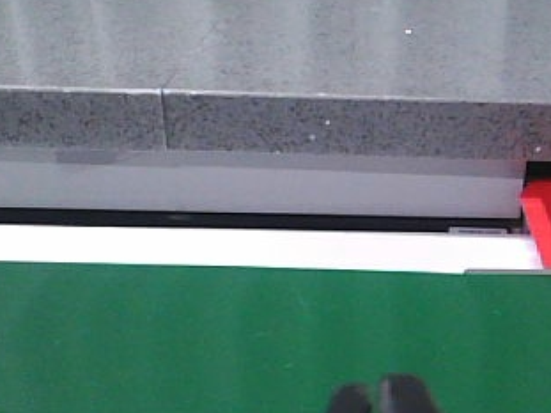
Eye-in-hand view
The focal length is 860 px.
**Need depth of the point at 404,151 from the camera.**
It's about 51.8cm away.

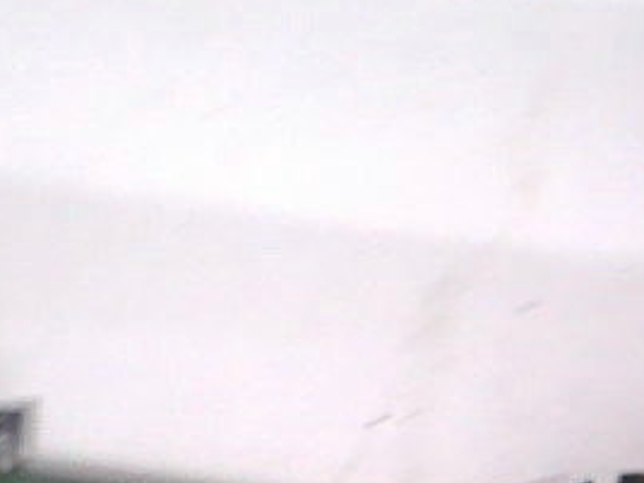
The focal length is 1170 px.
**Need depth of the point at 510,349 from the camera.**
It's about 30.1cm away.

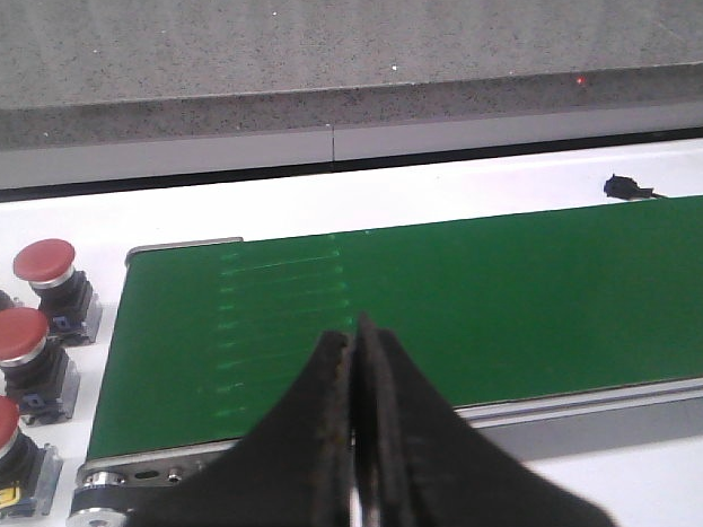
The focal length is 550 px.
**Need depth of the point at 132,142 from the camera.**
It's about 51.6cm away.

